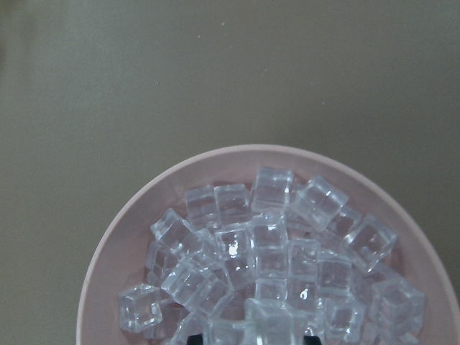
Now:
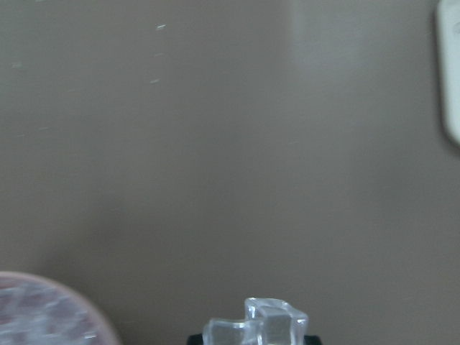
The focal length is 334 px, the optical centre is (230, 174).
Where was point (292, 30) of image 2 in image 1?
out of view
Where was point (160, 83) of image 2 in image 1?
out of view
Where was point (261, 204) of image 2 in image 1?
out of view
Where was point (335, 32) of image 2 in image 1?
out of view
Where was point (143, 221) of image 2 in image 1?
[364, 114]
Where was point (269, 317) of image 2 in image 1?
moved
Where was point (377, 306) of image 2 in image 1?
out of view
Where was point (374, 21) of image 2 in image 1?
out of view
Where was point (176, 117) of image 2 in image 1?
out of view
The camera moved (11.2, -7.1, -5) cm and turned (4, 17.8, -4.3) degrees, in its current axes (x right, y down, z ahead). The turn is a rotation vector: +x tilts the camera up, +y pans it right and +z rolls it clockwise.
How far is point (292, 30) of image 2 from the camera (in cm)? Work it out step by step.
Same point in image 1: out of view, so can't triangulate
Estimated depth ≈ 41.5 cm
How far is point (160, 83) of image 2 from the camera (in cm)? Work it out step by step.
Same point in image 1: out of view, so can't triangulate
Estimated depth ≈ 38.1 cm
